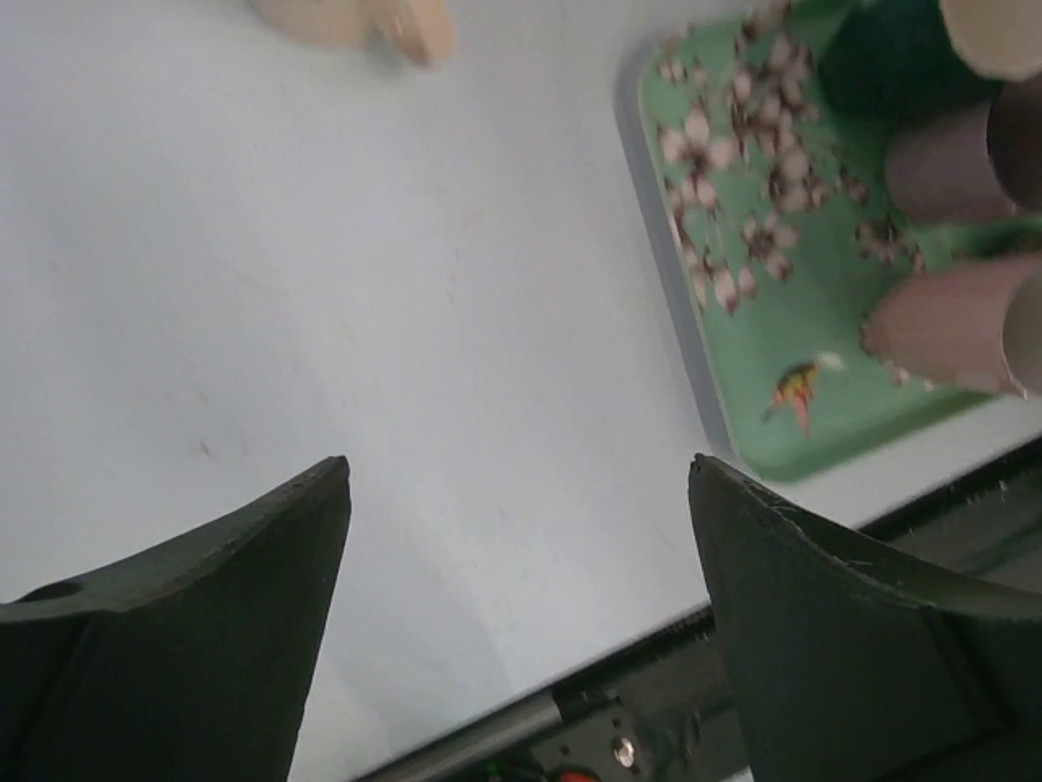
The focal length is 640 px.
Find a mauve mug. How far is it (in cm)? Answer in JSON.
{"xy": [961, 325], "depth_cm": 36.8}
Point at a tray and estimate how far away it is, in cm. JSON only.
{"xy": [779, 237], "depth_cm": 43.1}
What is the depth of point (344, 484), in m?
0.147
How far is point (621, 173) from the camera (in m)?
0.408
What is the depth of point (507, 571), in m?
0.424
